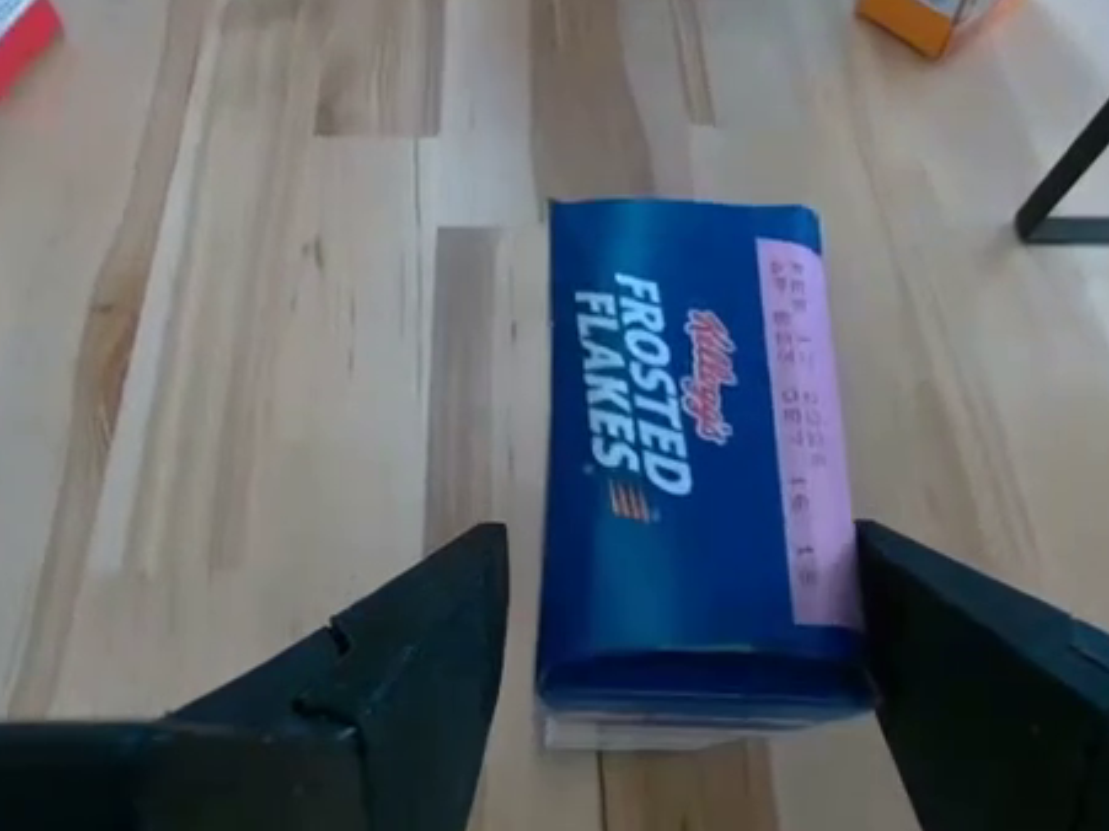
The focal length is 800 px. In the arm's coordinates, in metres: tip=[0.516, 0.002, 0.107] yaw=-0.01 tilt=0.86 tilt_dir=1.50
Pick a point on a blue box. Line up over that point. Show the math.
Blue box: pixel (702, 650)
Where the gripper would land: (687, 552)
Error right in the image ≈ -0.001 m
Error up in the image ≈ -0.016 m
Image right, in the arm's axes = (cos(yaw), sin(yaw)) = (cos(-0.01), sin(-0.01)) = (1.000, -0.010)
Image up, in the arm's axes = (-sin(yaw), cos(yaw)) = (0.010, 1.000)
Move = error right × image right + error up × image up = -0.001 × (1.000, -0.010) + (-0.016) × (0.010, 1.000) = (-0.001, -0.016) m
New position = tip + move = (0.516, 0.002) + (-0.001, -0.016) = (0.515, -0.014) m
Length of the move = √((-0.001)² + (-0.016)²) = 0.016 m
Lined up to begin with (within 0.02 m)? 0.016 < 0.02, so yes
